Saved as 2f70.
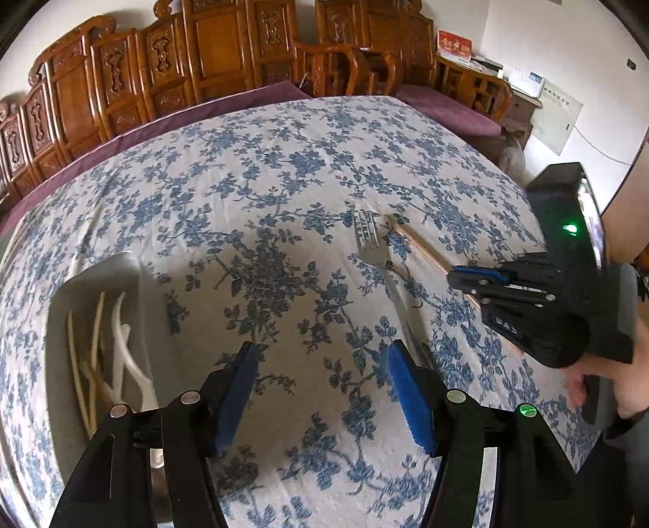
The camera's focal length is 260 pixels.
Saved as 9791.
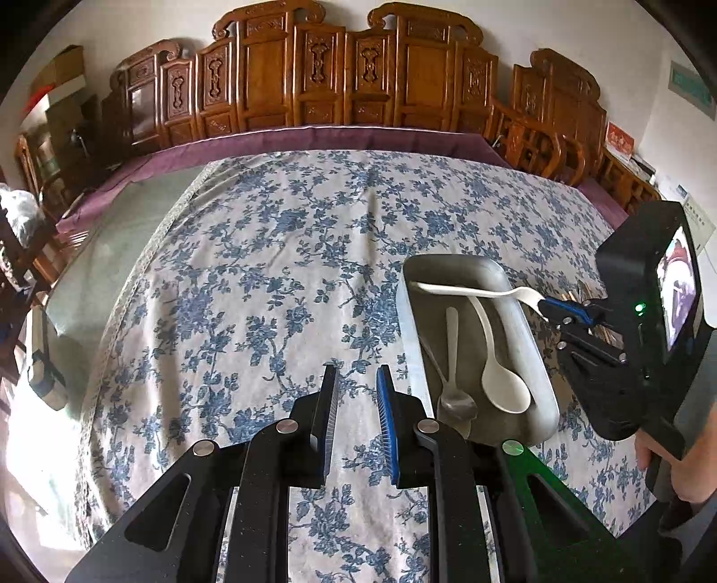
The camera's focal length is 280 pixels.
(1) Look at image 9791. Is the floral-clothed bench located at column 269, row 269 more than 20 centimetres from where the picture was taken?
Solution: Yep
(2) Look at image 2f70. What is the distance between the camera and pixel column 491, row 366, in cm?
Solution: 18.3
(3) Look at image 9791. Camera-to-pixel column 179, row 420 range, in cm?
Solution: 21.4
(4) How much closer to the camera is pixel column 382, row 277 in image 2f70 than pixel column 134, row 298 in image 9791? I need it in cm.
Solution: 6.0
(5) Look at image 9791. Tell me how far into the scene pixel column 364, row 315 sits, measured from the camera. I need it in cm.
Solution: 30.0
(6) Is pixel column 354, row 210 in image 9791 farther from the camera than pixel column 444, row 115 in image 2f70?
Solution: Nope
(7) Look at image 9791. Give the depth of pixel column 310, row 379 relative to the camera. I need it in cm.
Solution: 25.4
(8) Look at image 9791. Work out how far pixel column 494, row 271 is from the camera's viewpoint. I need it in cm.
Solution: 28.5
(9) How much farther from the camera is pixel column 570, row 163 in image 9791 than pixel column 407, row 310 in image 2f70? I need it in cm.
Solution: 45.7
